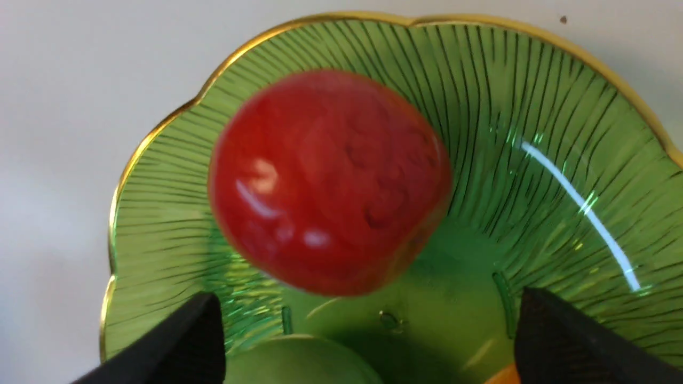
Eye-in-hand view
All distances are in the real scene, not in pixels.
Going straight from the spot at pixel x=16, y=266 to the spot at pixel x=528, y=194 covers 259 millimetres.
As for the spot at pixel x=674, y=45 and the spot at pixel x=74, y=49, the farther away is the spot at pixel x=74, y=49.
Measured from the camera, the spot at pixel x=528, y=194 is 180 millimetres away.
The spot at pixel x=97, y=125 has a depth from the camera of 239 millimetres.
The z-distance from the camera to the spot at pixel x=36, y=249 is 255 millimetres.
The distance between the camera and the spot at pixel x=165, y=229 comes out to 214 millimetres.
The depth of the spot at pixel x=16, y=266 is 260 millimetres.
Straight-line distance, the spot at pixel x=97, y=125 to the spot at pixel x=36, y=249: 76 millimetres.
